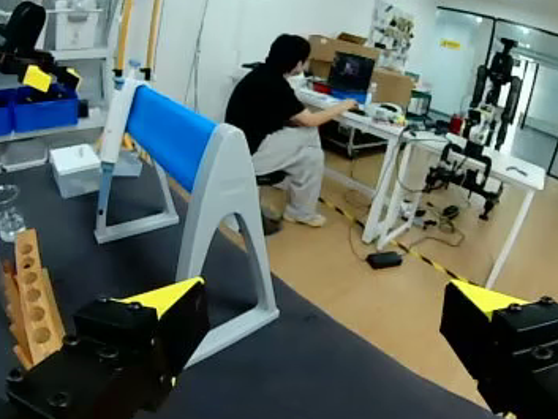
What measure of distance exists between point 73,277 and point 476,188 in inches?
119.19

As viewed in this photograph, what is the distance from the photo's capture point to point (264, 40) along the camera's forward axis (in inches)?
114.15

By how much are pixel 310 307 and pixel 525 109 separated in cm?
549.1

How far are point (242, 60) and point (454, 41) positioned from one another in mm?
4087

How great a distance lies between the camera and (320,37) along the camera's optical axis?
9.861 feet

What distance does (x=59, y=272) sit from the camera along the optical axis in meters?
0.44

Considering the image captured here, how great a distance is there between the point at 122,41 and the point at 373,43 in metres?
3.49

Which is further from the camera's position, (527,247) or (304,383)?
(527,247)

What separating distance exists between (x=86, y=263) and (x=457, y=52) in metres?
6.02

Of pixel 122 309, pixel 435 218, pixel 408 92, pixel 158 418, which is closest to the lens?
pixel 122 309

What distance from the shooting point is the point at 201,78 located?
2661mm

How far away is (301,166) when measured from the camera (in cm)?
186.8

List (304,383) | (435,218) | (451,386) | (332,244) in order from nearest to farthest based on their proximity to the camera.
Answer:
(304,383) → (451,386) → (332,244) → (435,218)

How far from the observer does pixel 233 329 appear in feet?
1.32

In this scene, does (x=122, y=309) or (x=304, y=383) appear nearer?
(x=122, y=309)

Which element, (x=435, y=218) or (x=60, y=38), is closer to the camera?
(x=60, y=38)

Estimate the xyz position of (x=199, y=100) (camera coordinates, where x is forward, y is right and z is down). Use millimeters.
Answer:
(2755, -711, -928)

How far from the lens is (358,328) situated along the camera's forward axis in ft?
4.66

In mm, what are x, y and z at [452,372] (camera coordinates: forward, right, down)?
(1177, 709, 735)

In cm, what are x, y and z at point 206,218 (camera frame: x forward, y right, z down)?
(29.0, -6.4, 0.9)

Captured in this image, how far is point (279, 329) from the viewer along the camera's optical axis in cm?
42.7

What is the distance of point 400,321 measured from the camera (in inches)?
57.62

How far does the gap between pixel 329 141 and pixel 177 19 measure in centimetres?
199.0
